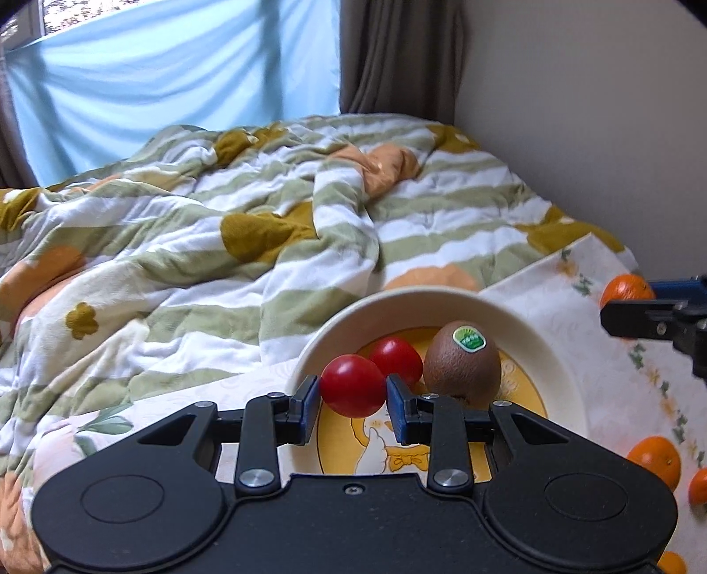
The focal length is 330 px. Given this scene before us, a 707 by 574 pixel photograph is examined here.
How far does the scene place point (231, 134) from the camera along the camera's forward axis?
82.6 cm

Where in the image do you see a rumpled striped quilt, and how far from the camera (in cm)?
(221, 230), 50.9 cm

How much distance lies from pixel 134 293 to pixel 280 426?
491 mm

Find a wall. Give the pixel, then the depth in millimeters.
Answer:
(597, 111), 550 millimeters

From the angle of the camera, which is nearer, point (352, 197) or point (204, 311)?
point (204, 311)

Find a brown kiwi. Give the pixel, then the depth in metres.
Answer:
(462, 362), 0.180 metres

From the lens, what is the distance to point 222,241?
0.506 meters

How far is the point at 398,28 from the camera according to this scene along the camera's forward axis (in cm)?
83.1

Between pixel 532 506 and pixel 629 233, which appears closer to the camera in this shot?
pixel 532 506

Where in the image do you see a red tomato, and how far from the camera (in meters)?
(352,385), 0.137 meters

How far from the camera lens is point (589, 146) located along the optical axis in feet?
2.051

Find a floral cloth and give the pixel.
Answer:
(570,309)

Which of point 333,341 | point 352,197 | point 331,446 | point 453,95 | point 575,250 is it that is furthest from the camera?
point 453,95

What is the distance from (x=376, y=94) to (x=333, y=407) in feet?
4.029

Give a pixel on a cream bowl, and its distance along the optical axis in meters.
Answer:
[537,349], 0.208 meters

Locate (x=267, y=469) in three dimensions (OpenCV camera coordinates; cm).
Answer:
(-1.9, 3.5, 6.5)

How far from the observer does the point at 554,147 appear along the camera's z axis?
2.419 ft

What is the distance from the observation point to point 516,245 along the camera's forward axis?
503mm

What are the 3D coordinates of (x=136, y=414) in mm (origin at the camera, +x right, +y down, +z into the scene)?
(-162, 79, 197)

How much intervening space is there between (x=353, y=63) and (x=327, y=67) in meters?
0.155

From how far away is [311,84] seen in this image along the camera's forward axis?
1072 millimetres

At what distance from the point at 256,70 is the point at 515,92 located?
89.7 cm

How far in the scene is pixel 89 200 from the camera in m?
0.492
